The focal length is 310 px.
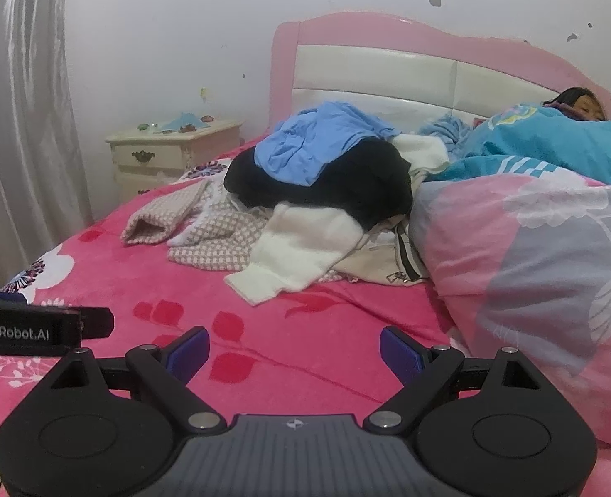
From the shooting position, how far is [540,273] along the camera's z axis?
0.689 ft

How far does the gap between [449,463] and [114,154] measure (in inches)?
63.16

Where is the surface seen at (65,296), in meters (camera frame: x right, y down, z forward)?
(-0.382, 0.074, 0.382)

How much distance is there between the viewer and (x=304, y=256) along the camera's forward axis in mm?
477

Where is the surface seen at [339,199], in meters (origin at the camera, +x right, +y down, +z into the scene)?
(0.051, -0.075, 0.470)

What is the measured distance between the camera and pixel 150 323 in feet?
1.219

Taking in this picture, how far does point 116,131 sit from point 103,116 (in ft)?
0.382

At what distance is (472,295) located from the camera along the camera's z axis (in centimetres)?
29.9

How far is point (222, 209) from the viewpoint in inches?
22.36

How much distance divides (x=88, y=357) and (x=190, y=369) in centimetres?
4.2

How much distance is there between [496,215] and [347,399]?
0.247m

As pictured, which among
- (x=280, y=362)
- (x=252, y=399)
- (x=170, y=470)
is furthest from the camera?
(x=280, y=362)

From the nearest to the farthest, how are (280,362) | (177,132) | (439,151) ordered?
(280,362) → (439,151) → (177,132)

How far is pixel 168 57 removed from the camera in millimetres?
1319

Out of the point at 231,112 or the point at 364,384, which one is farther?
the point at 231,112

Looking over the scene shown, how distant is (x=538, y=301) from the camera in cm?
20.8

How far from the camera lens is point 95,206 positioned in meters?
1.358

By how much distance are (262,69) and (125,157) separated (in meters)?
0.754

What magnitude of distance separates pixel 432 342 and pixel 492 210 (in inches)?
6.92

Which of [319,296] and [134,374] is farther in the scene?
[319,296]

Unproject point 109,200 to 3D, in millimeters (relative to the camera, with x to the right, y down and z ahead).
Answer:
(-1047, -264, 1418)

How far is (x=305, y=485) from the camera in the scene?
0.039 meters
